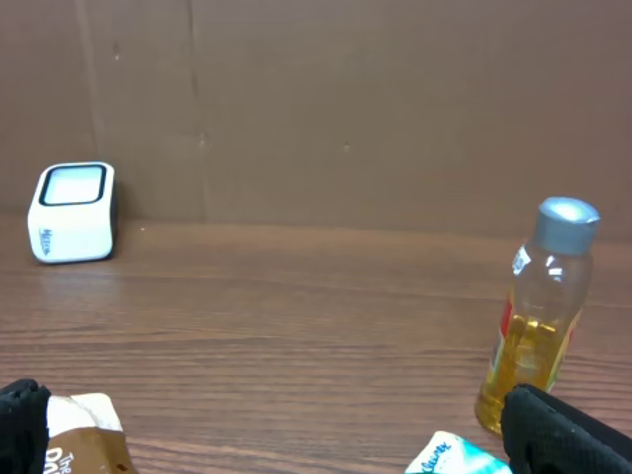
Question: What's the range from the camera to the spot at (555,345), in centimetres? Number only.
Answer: 29.1

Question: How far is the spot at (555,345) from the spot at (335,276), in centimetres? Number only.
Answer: 25.1

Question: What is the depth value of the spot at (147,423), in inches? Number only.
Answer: 12.2

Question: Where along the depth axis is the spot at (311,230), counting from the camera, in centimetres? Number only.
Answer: 62.0

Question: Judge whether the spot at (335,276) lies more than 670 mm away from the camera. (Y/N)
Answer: N

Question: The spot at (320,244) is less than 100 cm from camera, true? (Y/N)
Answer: Y

